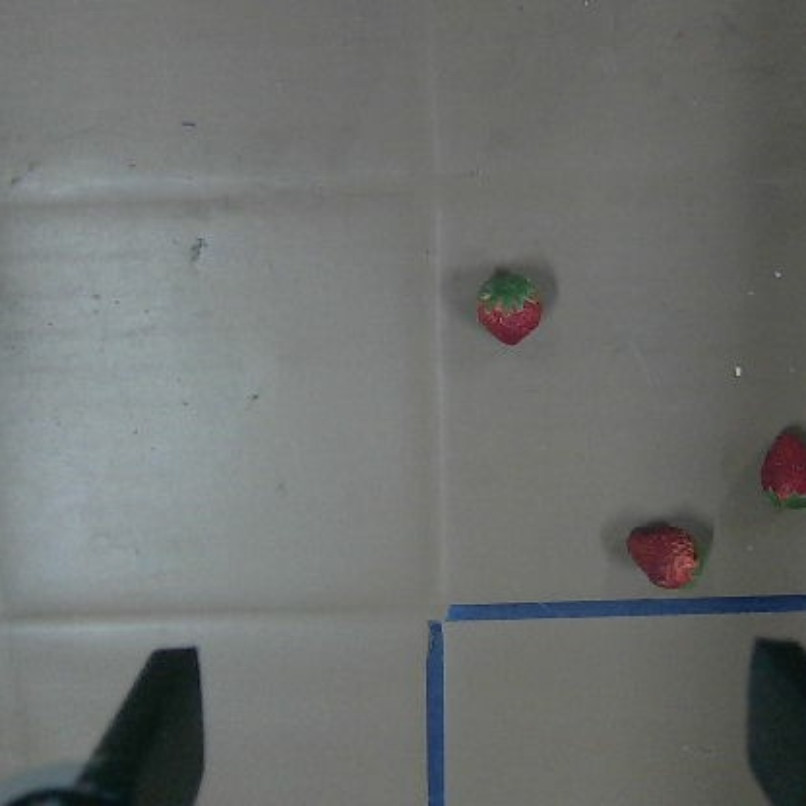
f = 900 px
Query: Is the strawberry at pixel (508, 303) inside 66 centimeters of the manipulator's finger tips?
Result: Yes
